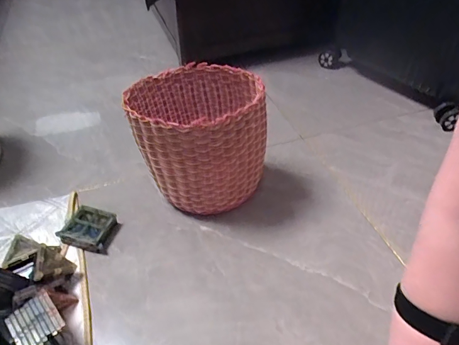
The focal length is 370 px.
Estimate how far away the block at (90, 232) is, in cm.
69.2
